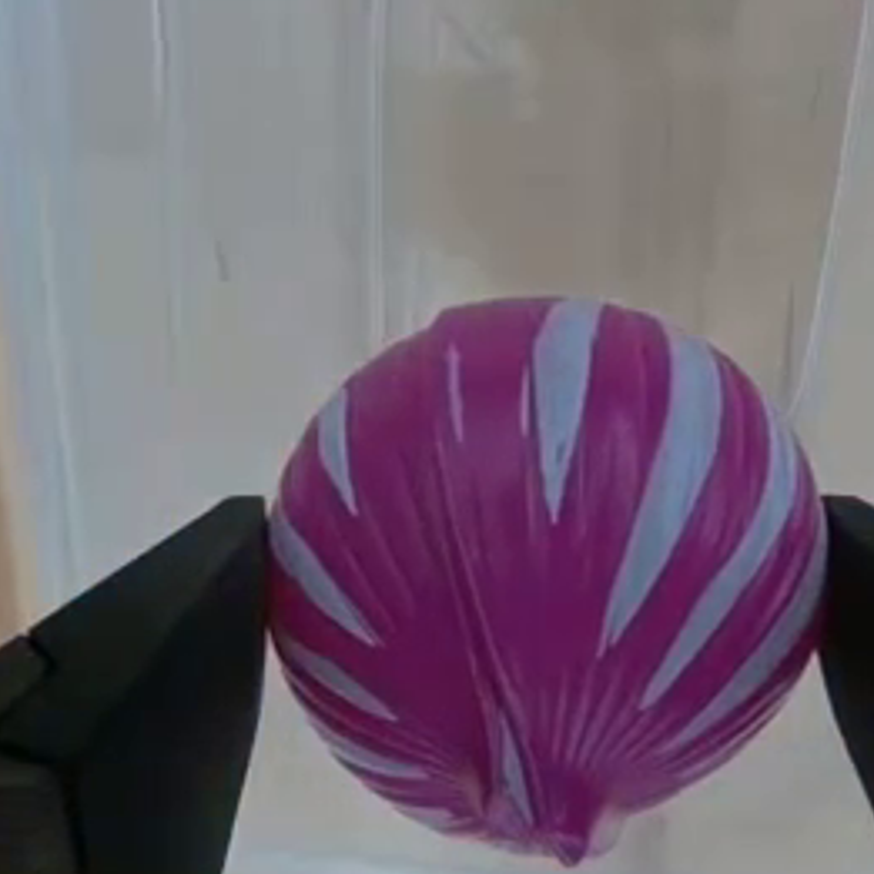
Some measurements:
For the magenta striped ball at (550,514), the width is 0.048 m.
The magenta striped ball at (550,514) sits 0.086 m from the camera.
